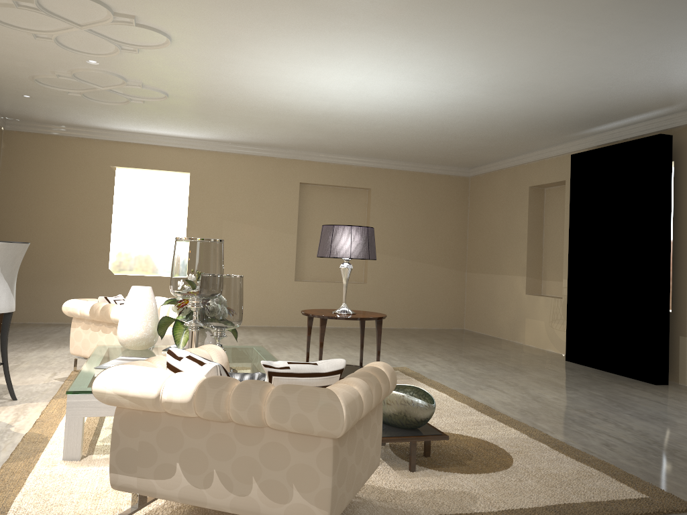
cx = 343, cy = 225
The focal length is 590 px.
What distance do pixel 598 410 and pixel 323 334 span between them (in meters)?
1.95

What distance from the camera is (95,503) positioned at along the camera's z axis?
6.95 feet

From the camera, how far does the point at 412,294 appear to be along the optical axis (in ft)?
27.8

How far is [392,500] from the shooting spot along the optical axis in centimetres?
228

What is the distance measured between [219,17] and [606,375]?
4.44 metres

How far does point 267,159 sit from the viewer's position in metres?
7.93

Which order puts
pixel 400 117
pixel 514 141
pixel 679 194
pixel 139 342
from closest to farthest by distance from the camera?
1. pixel 139 342
2. pixel 679 194
3. pixel 400 117
4. pixel 514 141

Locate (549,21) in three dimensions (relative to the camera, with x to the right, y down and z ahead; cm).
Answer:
(120, -119, 346)

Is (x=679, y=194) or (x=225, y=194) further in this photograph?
(x=225, y=194)

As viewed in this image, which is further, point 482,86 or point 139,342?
point 482,86

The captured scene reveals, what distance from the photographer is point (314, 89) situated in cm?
509

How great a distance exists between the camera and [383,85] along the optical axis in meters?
4.88

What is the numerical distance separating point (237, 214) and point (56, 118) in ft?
7.85

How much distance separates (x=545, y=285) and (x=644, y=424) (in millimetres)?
3736

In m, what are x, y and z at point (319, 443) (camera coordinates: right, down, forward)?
(-0.07, 0.62, 1.69)

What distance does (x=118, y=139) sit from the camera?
736 cm

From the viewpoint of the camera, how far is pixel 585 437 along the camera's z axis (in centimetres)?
332

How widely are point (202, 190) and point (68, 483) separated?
5.63 m

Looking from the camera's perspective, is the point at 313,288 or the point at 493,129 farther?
the point at 313,288

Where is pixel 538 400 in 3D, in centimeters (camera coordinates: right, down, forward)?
(138, 124, 419)

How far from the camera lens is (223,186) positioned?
7.74 metres

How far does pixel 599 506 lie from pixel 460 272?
21.1 ft

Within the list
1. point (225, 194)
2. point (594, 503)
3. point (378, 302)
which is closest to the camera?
point (594, 503)
